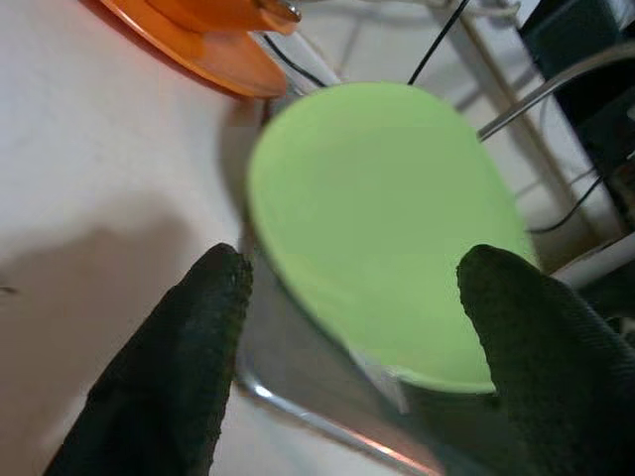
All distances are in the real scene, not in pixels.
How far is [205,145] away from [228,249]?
0.531ft

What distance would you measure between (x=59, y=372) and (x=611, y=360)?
128 millimetres

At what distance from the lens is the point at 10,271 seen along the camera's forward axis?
115 mm

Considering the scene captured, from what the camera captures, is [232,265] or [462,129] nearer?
[232,265]

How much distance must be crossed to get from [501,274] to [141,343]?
0.235 ft

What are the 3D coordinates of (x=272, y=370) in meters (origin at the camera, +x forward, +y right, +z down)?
(0.179, -0.021, 0.058)

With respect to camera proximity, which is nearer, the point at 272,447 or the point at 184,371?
the point at 184,371

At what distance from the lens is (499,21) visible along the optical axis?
47.5cm

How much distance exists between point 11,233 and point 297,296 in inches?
4.24

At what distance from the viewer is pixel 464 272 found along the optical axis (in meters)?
0.099

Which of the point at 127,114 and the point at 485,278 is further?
the point at 127,114

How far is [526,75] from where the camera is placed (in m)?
0.513

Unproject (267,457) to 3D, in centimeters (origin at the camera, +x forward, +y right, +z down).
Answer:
(15.4, -2.0, 8.4)

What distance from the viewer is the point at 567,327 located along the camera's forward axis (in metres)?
0.068

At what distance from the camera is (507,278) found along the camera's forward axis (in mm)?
84

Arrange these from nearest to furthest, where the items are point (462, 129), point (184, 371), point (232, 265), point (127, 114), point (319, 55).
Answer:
point (184, 371)
point (232, 265)
point (127, 114)
point (462, 129)
point (319, 55)

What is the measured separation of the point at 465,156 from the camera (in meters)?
0.299

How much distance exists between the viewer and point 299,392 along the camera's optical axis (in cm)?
18.5

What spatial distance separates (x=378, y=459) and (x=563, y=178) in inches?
22.51

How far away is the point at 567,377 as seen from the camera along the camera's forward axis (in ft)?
0.212

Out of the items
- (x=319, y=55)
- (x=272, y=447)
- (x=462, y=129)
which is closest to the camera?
(x=272, y=447)

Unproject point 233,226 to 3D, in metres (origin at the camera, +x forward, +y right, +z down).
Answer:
(0.209, -0.045, -0.007)

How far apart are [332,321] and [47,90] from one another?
0.159m
